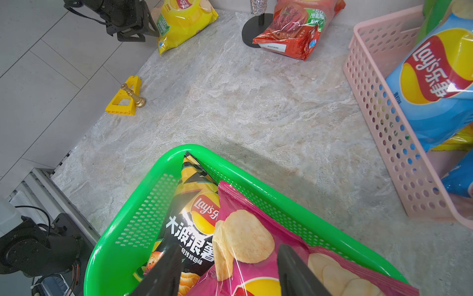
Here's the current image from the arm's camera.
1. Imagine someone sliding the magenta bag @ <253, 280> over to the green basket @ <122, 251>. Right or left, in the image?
left
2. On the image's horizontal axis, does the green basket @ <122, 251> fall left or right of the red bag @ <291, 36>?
left
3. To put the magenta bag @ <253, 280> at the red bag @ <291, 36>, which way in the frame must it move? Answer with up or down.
up
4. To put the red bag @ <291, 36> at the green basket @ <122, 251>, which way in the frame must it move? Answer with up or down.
down
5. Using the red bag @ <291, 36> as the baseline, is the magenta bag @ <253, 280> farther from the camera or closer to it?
closer
